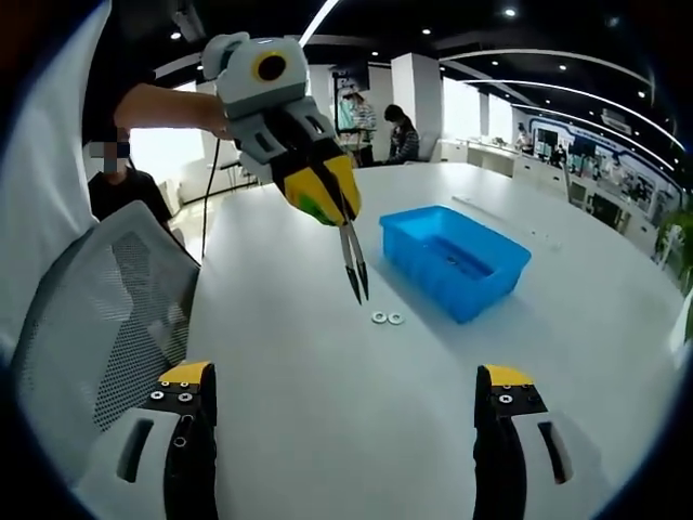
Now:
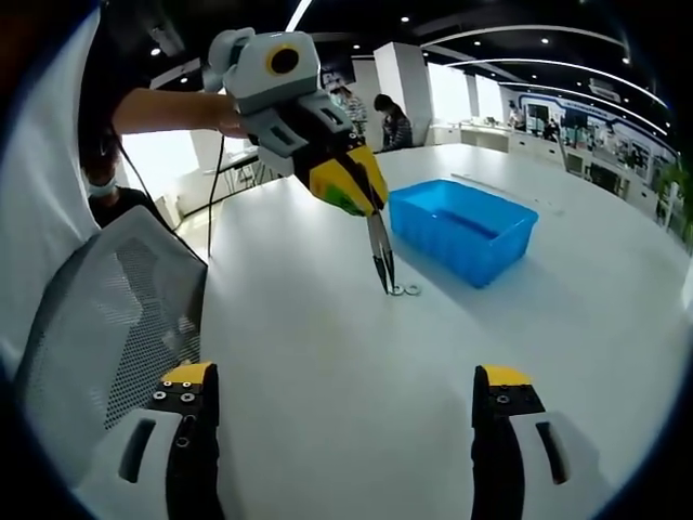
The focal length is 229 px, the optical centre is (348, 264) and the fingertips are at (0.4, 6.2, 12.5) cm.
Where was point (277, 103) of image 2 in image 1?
[264, 109]
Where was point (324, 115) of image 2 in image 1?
[308, 123]
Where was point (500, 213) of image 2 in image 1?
[494, 249]
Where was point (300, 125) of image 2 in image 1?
[282, 132]
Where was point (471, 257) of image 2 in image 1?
[458, 291]
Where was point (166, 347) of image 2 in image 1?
[156, 345]
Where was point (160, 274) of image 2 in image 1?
[153, 269]
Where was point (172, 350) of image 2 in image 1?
[162, 348]
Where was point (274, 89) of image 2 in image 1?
[259, 95]
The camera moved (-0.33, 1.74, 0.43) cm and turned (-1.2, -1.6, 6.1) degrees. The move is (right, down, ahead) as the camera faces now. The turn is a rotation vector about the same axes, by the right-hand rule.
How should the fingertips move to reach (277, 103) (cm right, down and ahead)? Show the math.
Match in image 1: (264, 109)
Lens distortion: too large to triangulate
Depth by eye ~ 14.9 cm
Right of the camera ~ -5.8 cm
Down from the camera ~ -13.4 cm
From the fingertips = (right, down, depth) - fingertips = (-5.8, -13.4, 14.9) - (0.4, 6.2, 12.5) = (-6.2, -19.6, 2.4) cm
Between the fingers? no
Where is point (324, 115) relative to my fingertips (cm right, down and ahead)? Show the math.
Match in image 1: (308, 123)
Lens distortion: too large to triangulate
Depth by eye ~ 15.8 cm
Right of the camera ~ -1.9 cm
Down from the camera ~ -12.2 cm
From the fingertips = (right, down, depth) - fingertips = (-1.9, -12.2, 15.8) - (0.4, 6.2, 12.5) = (-2.3, -18.4, 3.3) cm
Between the fingers? no
